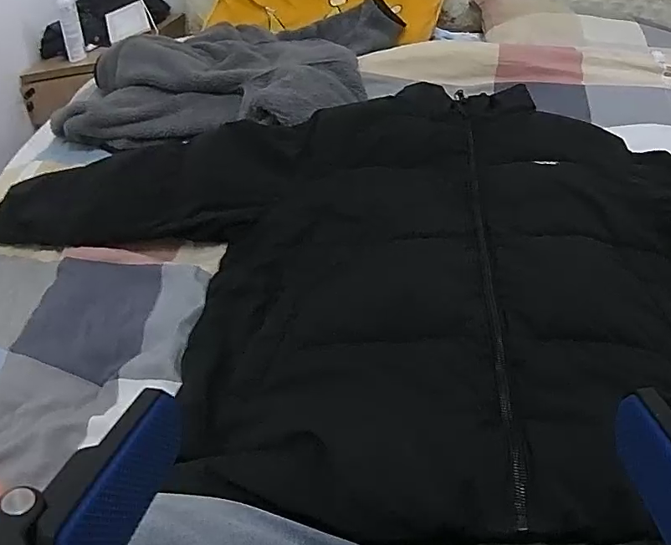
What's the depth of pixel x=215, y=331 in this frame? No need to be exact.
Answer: approx. 45 cm
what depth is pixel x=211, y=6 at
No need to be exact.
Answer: approx. 133 cm
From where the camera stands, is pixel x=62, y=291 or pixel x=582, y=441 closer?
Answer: pixel x=582, y=441
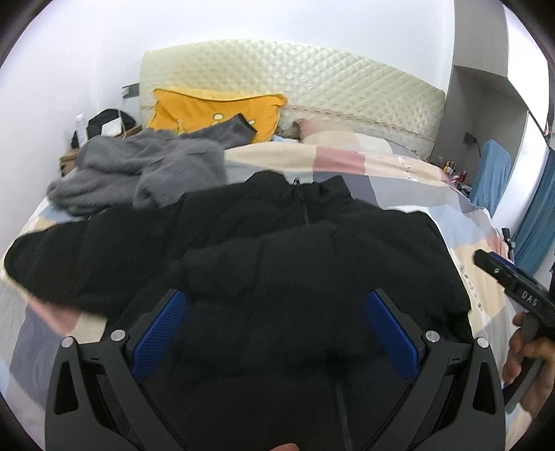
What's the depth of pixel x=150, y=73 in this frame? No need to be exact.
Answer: approx. 74 cm
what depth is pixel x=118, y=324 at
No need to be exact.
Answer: approx. 19 cm
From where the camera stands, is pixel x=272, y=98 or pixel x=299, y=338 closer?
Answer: pixel x=299, y=338
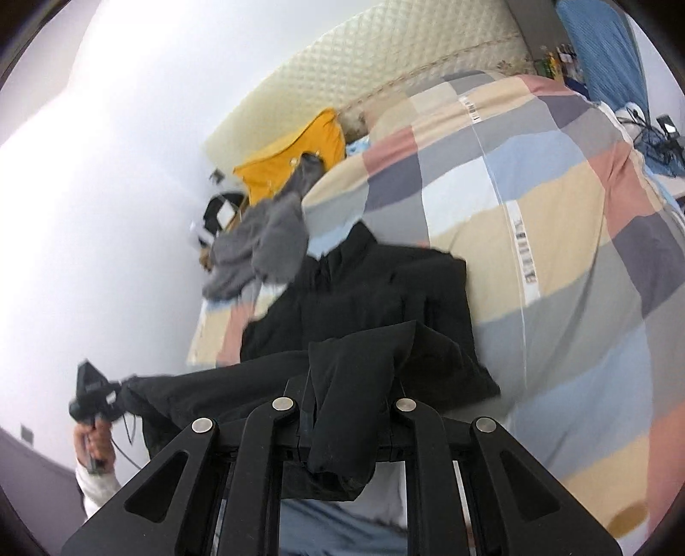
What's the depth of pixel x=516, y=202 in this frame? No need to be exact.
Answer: approx. 42 cm
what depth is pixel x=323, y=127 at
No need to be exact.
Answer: approx. 96 cm
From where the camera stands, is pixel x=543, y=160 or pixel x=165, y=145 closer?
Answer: pixel x=543, y=160
